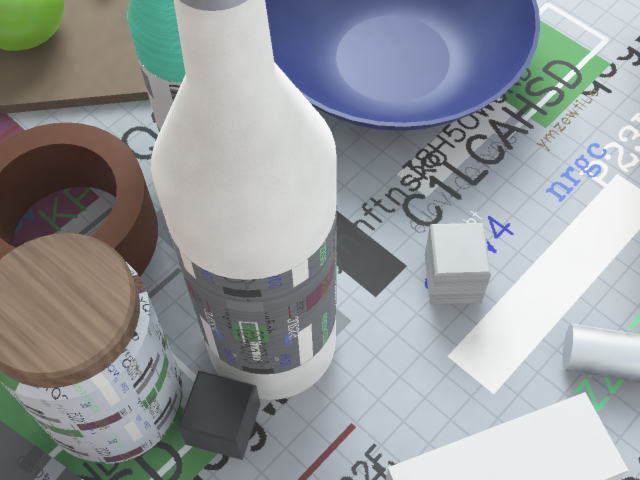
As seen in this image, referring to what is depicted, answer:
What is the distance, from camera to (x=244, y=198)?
1.086ft

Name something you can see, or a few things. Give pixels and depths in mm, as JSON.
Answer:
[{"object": "cube", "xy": [220, 415], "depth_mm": 464}, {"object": "block", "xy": [457, 263], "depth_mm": 501}]

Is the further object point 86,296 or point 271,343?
point 271,343

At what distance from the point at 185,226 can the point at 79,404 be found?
11.0 cm

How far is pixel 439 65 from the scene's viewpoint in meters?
0.620

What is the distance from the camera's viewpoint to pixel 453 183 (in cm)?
57.5

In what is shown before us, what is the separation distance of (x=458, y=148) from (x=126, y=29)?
25.3 cm

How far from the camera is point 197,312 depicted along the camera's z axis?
0.442 meters

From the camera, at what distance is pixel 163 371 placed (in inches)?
17.61

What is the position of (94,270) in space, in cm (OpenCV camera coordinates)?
(-10.3, 1.4, 40.1)

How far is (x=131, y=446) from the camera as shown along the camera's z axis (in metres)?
0.466

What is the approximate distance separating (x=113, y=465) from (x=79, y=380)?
0.118 meters

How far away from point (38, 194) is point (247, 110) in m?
0.302

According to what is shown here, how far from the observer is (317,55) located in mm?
623

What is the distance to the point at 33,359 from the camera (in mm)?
380

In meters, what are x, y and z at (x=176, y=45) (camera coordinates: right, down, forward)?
(-0.073, -0.099, 0.449)

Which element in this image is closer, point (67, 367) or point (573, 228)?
point (67, 367)

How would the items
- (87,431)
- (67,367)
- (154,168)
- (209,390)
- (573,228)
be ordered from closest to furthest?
(154,168) < (67,367) < (87,431) < (209,390) < (573,228)
